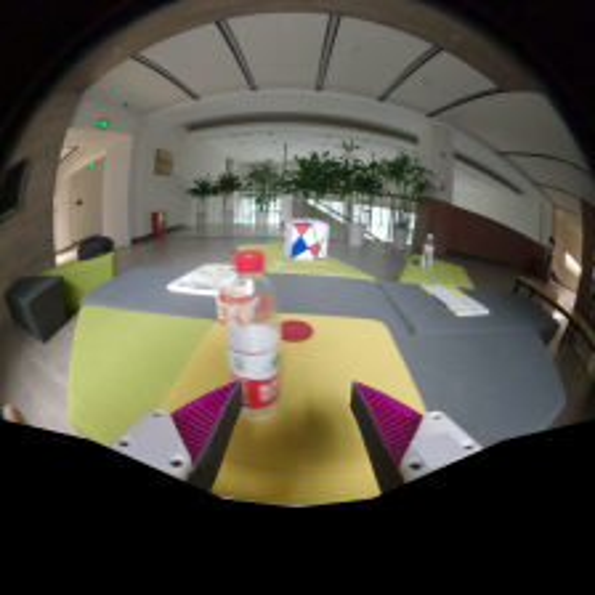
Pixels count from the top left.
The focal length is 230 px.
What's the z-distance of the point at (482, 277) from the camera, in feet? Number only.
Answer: 9.7
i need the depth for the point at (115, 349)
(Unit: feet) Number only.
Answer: 1.4
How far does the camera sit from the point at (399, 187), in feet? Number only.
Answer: 12.6
